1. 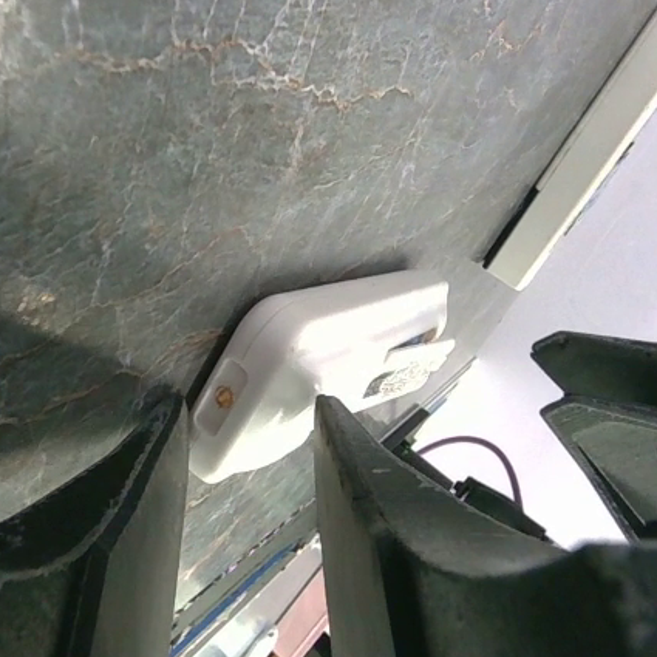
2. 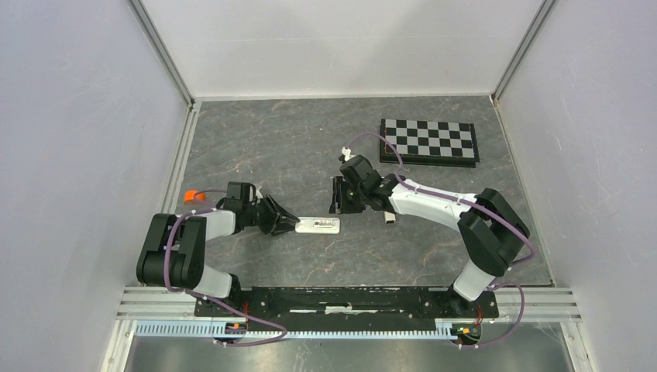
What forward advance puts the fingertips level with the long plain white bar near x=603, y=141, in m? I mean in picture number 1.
0.198m
